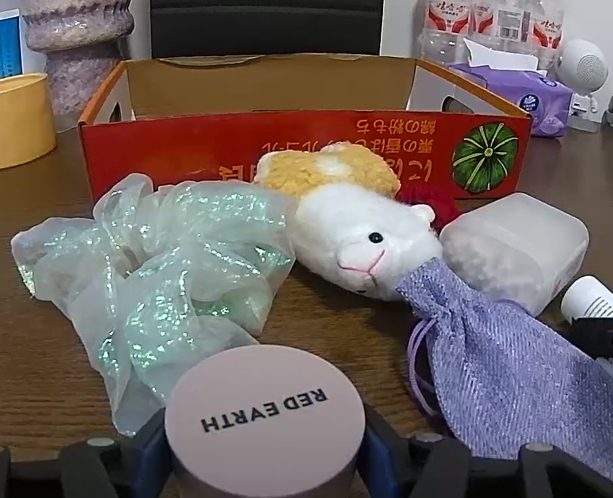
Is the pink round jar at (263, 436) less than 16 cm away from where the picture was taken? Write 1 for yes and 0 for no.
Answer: 1
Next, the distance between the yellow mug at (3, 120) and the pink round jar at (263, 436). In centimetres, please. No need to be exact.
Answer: 43 cm
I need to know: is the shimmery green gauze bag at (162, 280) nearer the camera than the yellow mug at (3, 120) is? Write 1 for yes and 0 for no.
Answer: 1
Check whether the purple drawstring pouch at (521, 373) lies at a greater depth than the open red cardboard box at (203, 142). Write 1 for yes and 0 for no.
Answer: 0
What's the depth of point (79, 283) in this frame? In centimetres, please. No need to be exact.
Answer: 21 cm
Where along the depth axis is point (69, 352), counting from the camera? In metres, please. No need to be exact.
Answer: 0.22 m
